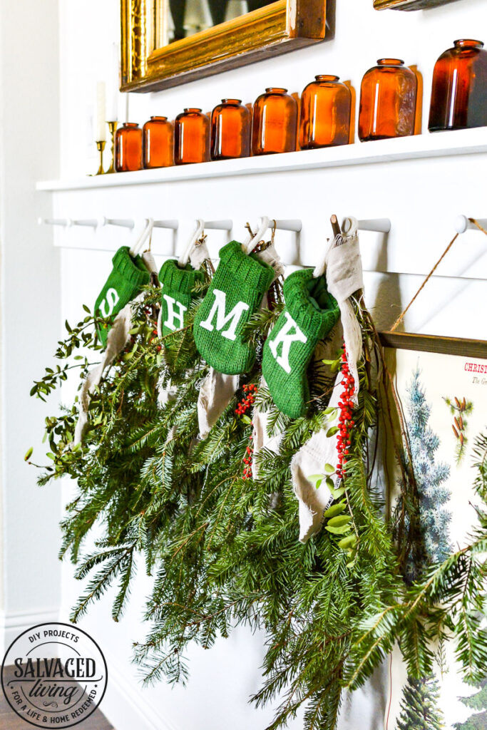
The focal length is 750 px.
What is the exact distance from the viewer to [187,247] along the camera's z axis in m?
1.18

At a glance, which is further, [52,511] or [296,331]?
[52,511]

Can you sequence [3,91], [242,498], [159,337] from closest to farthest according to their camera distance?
1. [242,498]
2. [159,337]
3. [3,91]

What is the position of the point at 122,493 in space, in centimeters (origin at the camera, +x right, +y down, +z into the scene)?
(-22, 23, 134)

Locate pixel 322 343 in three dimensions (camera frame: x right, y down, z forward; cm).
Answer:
(10, -3, 91)

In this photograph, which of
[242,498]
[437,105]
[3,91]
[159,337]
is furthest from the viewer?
[3,91]

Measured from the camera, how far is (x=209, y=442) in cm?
108

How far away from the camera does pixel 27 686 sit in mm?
2031

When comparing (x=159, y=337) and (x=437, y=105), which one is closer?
(x=437, y=105)

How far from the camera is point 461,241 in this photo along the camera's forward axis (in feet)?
2.66

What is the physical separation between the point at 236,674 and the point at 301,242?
0.77 metres

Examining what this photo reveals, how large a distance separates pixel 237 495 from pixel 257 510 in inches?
3.1

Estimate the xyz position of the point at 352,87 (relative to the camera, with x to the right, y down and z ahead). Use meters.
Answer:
(0.15, -0.37, 1.00)

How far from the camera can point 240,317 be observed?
99 cm

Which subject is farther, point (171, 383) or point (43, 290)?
point (43, 290)

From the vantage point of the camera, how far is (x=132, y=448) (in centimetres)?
123

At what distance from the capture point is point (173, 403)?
1.16 meters

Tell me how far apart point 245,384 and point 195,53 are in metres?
0.61

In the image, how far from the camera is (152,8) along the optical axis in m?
1.45

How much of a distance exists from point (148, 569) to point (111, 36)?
119 cm

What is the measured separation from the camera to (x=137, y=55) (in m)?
1.48

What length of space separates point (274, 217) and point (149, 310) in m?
0.30

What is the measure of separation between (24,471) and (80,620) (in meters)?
0.44
